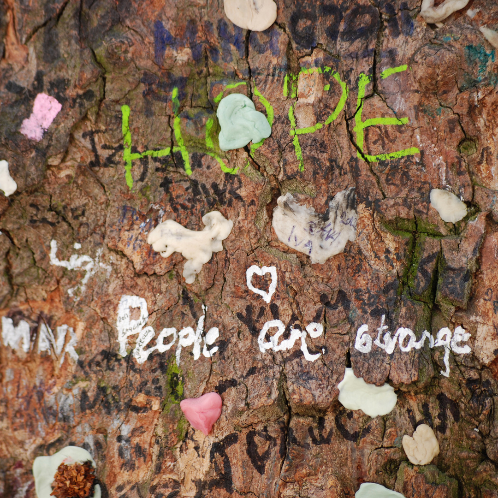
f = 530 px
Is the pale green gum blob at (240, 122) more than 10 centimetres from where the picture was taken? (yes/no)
Yes.
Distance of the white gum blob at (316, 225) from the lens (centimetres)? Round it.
22 centimetres.
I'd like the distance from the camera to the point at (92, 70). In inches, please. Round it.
9 inches.
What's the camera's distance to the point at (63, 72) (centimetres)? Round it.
22 centimetres.
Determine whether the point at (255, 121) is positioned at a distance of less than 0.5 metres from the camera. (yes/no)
Yes.
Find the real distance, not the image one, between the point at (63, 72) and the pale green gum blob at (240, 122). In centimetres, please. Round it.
8 centimetres.
